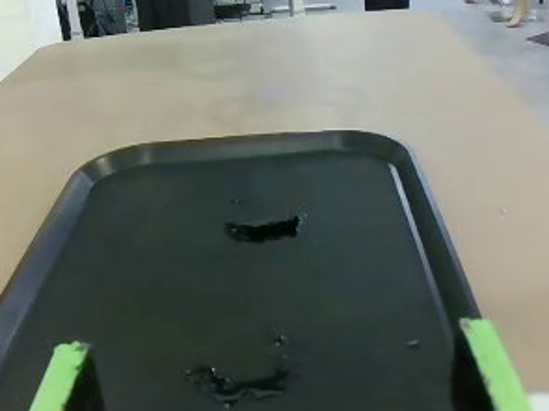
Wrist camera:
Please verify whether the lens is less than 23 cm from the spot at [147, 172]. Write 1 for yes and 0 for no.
0
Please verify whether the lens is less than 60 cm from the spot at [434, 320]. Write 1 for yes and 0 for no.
1
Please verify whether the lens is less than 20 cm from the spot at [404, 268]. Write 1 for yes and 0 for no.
0
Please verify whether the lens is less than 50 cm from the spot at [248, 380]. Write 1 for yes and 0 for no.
1
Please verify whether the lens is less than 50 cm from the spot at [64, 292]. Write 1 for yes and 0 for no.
1
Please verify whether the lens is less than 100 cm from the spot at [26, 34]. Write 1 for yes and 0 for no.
0
